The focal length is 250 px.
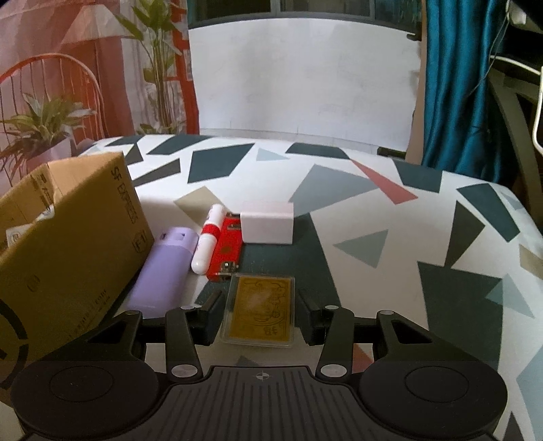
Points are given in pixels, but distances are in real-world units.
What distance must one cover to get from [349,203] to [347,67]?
5.898ft

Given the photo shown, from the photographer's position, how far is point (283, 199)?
0.983ft

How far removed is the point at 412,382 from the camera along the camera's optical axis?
0.047m

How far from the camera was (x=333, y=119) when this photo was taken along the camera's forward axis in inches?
70.81

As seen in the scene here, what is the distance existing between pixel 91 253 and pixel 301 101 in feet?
6.627

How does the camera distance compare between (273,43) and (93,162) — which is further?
(273,43)

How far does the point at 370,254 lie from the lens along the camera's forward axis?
22.6cm

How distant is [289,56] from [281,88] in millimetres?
282

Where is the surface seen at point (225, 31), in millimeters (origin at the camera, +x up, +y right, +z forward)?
(1710, -300, 1559)

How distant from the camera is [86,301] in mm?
151

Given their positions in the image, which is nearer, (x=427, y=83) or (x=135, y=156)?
(x=427, y=83)

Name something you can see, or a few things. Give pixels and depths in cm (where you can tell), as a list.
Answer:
- patterned table (390, 210): 27.8 cm
- clear case (260, 310)

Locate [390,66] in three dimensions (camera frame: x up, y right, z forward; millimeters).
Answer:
(1259, 930, 1364)

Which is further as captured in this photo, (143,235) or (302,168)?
(302,168)

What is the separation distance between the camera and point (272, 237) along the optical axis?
233mm

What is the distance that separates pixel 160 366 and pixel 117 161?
154 millimetres

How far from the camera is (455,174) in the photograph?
0.347 meters

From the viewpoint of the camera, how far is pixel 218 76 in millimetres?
1845
